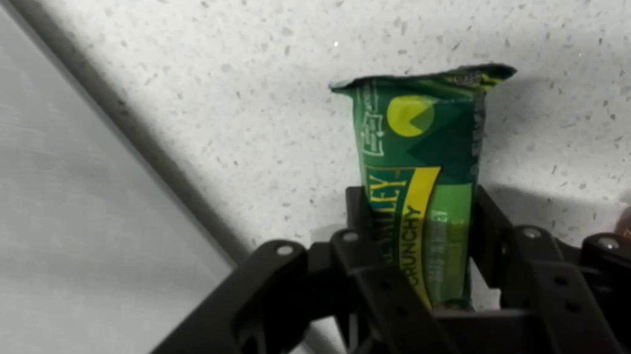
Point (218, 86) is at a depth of 17 centimetres.
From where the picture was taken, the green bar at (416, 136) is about 14 centimetres away.
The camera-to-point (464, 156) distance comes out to 14 centimetres.
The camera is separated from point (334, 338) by 22 centimetres.
